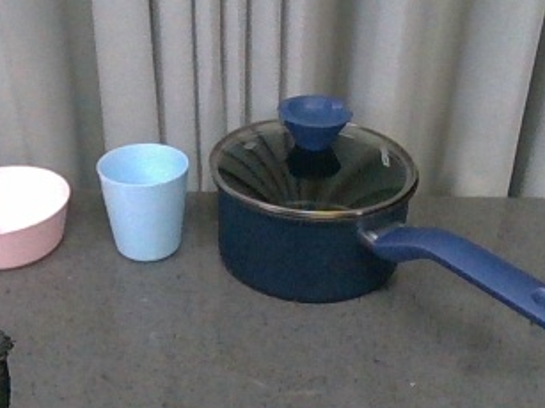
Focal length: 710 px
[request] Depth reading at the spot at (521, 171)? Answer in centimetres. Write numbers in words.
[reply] seventy-five centimetres
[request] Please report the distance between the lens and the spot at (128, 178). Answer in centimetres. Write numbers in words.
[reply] sixty-three centimetres
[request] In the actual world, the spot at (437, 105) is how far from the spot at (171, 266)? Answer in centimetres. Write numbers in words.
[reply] thirty-two centimetres
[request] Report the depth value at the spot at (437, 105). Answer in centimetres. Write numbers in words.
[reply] seventy-three centimetres
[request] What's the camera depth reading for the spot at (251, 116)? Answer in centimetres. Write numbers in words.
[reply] sixty-eight centimetres
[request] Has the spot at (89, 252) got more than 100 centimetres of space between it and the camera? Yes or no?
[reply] no
